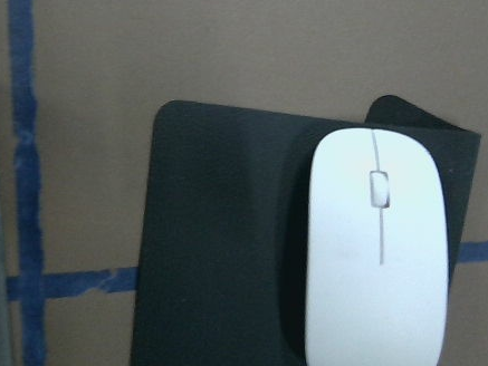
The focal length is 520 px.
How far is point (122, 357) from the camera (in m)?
0.209
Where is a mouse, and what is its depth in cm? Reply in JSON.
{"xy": [376, 257], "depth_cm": 20.2}
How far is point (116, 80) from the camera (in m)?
0.218
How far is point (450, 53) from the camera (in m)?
0.247
